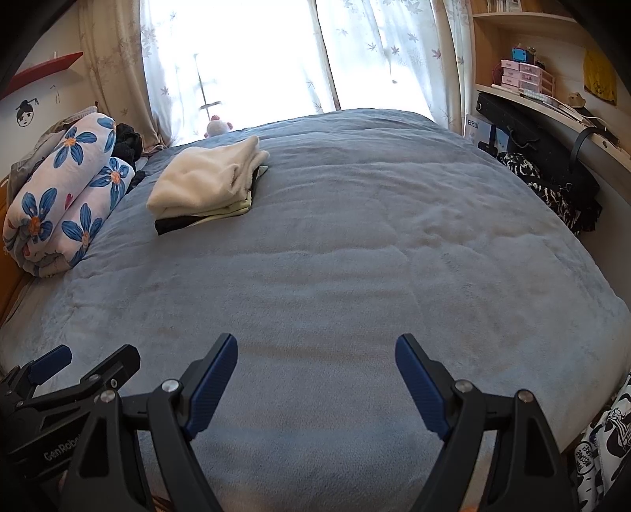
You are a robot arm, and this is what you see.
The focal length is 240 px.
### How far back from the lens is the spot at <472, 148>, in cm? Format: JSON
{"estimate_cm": 67.3}

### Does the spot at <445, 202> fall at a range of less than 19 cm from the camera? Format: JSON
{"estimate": false}

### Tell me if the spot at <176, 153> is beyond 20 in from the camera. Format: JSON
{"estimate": true}

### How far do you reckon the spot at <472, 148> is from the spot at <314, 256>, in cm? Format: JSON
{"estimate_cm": 77.8}

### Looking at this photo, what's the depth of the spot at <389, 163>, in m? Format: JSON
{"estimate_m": 0.613}

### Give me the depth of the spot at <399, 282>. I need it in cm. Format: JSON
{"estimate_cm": 33.6}

